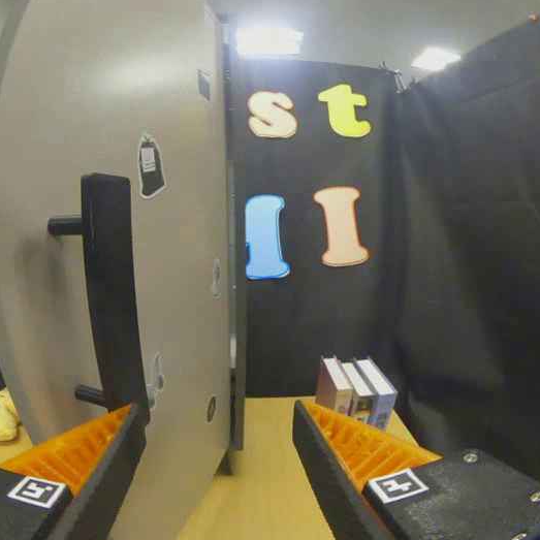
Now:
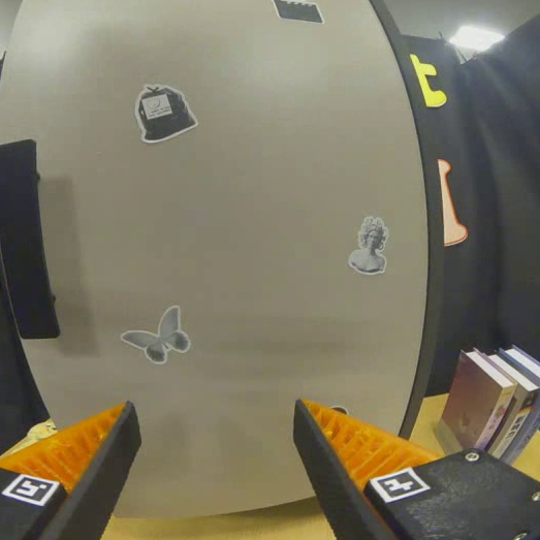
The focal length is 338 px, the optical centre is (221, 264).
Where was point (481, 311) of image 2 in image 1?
[383, 327]
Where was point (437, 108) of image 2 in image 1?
[359, 138]
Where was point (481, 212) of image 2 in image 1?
[388, 236]
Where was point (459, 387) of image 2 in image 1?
[321, 390]
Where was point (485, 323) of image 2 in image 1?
[389, 339]
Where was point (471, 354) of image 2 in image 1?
[328, 361]
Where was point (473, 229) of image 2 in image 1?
[376, 252]
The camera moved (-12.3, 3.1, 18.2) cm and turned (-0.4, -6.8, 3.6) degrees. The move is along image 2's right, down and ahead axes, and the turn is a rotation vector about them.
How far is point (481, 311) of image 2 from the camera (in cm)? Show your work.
Match in image 1: (383, 327)
Lens distortion: too large to triangulate
Depth ≈ 84.7 cm
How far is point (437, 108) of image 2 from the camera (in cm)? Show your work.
Match in image 1: (359, 138)
Lens distortion: too large to triangulate
Depth ≈ 85.7 cm
